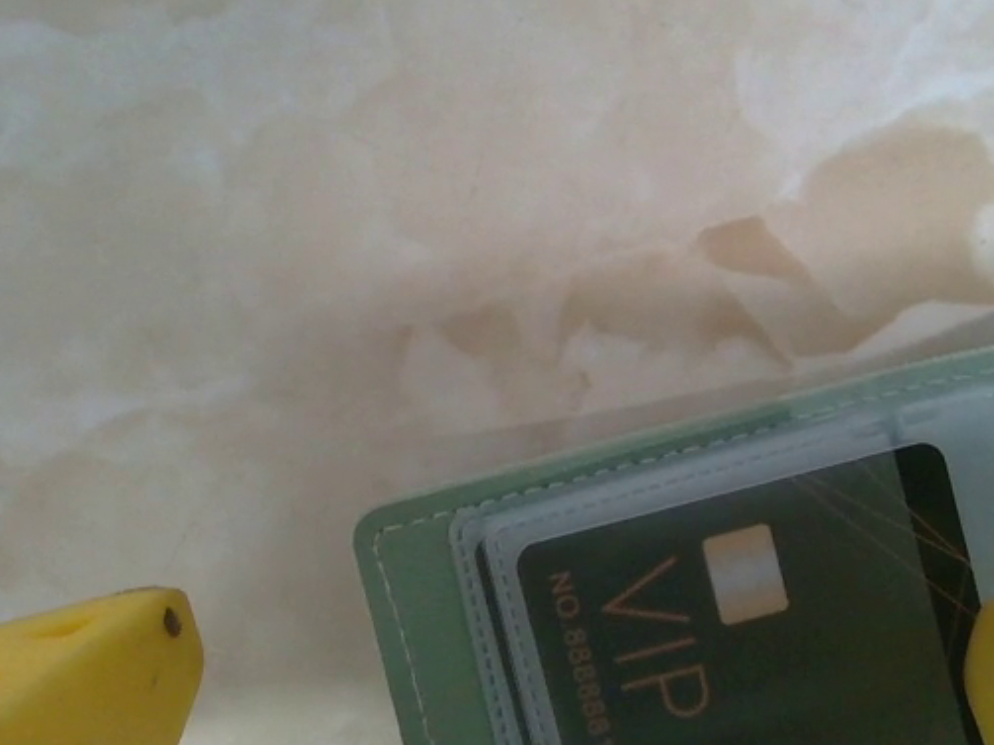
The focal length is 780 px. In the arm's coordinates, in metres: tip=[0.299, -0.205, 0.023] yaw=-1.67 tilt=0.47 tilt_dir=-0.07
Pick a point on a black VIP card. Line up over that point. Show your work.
Black VIP card: at (789, 661)
Going straight down, the gripper lands at: (582, 634)
Error right in the picture ~ 0.024 m
Error up in the picture ~ -0.003 m
Picture right, in the arm's axes = (cos(yaw), sin(yaw)) = (cos(-1.67), sin(-1.67)) = (-0.099, -0.995)
Picture up, in the arm's axes = (-sin(yaw), cos(yaw)) = (0.995, -0.099)
Move = error right * picture right + error up * picture up = 0.024 * (-0.099, -0.995) + (-0.003) * (0.995, -0.099) = (-0.005, -0.024) m
Target = tip + move = (0.299, -0.205) + (-0.005, -0.024) = (0.294, -0.229) m
Distance to move = sqrt((-0.005)**2 + (-0.024)**2) = 0.025 m
Already lined up (within 0.02 m)? 0.025 >= 0.02, so no
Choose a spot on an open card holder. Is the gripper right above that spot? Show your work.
Open card holder: at (408, 651)
Going straight down, the gripper lands at: (582, 634)
Error right in the picture ~ -0.020 m
Error up in the picture ~ -0.001 m
Picture right, in the arm's axes = (cos(yaw), sin(yaw)) = (cos(-1.67), sin(-1.67)) = (-0.099, -0.995)
Picture up, in the arm's axes = (-sin(yaw), cos(yaw)) = (0.995, -0.099)
Move = error right * picture right + error up * picture up = -0.020 * (-0.099, -0.995) + (-0.001) * (0.995, -0.099) = (0.001, 0.020) m
Target = tip + move = (0.299, -0.205) + (0.001, 0.020) = (0.300, -0.185) m
Distance to move = sqrt(0.001**2 + 0.020**2) = 0.02002 m
Lined up (within 0.02 m)? 0.02002 >= 0.02, so no
